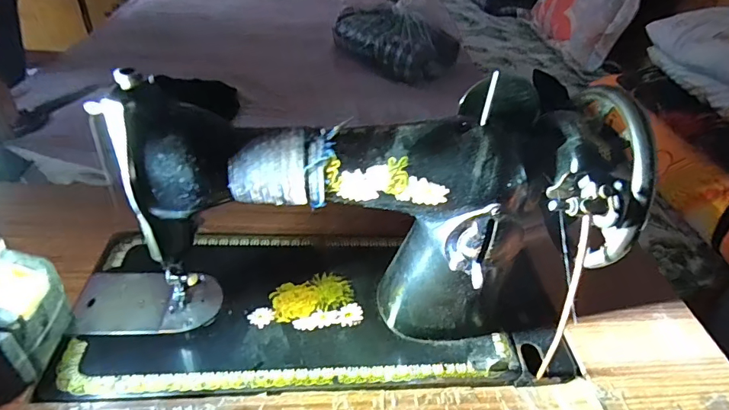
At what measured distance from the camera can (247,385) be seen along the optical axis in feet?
1.154

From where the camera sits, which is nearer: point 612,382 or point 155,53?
point 612,382

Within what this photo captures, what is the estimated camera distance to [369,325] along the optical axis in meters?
0.403

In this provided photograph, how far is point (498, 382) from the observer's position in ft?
1.215

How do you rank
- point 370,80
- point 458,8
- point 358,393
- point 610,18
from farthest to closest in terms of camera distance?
1. point 458,8
2. point 610,18
3. point 370,80
4. point 358,393

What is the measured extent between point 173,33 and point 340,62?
1.583 feet

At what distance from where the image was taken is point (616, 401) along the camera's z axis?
354mm

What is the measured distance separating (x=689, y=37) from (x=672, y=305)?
595mm

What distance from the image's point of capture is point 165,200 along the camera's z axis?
0.300m

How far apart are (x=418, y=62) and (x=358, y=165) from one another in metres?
0.855

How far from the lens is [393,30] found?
3.645ft

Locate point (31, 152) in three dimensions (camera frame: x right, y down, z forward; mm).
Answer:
(-491, -78, 718)

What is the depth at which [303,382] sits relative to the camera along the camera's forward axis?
0.358 m

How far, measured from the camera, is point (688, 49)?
0.789 metres

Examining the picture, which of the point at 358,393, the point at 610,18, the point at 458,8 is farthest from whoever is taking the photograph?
the point at 458,8

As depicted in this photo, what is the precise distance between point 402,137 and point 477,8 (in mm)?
1606

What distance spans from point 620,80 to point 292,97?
0.710m

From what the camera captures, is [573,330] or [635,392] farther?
[573,330]

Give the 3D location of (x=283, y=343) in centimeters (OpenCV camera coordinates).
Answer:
(-6.7, 11.5, 38.2)

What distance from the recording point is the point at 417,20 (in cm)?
115.3

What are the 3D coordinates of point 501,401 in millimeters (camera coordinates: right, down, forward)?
(109, 157, 357)

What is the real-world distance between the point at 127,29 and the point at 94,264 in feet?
3.588

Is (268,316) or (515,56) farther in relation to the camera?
(515,56)
